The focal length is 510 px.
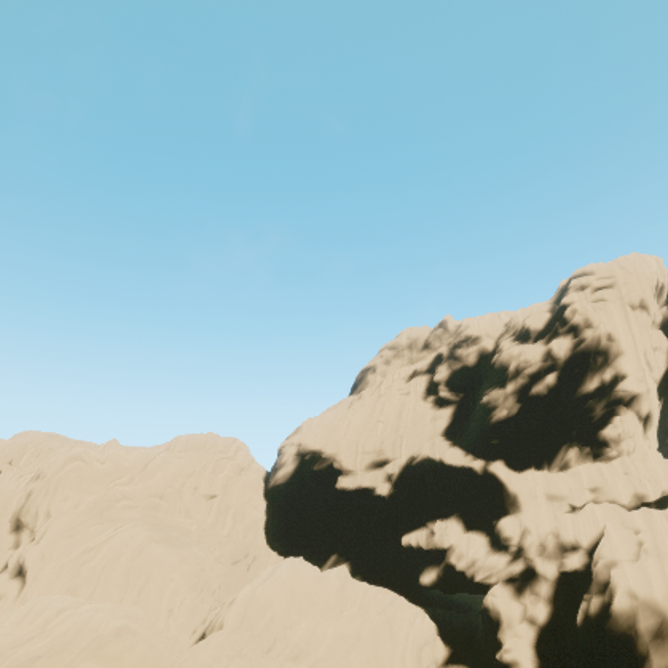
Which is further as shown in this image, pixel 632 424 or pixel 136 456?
pixel 136 456

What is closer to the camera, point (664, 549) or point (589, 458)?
point (664, 549)

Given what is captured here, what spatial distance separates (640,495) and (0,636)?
1383 inches

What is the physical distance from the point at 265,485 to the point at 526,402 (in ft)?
88.3

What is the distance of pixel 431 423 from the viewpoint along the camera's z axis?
47.7 m

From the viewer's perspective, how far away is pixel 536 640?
2901 centimetres

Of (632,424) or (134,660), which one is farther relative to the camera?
(632,424)

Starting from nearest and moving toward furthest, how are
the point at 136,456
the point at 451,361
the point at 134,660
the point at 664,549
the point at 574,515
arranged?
the point at 134,660, the point at 664,549, the point at 574,515, the point at 136,456, the point at 451,361

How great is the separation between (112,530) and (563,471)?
31493 mm

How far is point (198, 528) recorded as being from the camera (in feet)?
141

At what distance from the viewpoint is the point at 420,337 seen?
60.1 meters

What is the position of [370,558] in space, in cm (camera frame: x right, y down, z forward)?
(308, 1899, 4214)

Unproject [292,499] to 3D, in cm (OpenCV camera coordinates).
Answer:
(-399, 1623, 4889)

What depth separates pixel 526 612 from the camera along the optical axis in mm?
29879

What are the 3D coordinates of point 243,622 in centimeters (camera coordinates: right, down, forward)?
(-524, 1679, 2901)

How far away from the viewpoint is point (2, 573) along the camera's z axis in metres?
32.2

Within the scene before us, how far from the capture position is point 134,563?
31184 mm

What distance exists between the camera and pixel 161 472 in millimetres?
44469

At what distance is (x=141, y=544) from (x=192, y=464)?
15.8m

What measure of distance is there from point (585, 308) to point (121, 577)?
3736cm

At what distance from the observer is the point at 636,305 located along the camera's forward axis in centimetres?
3943

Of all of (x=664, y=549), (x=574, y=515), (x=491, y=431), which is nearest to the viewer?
(x=664, y=549)

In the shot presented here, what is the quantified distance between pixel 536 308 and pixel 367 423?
18.9 metres
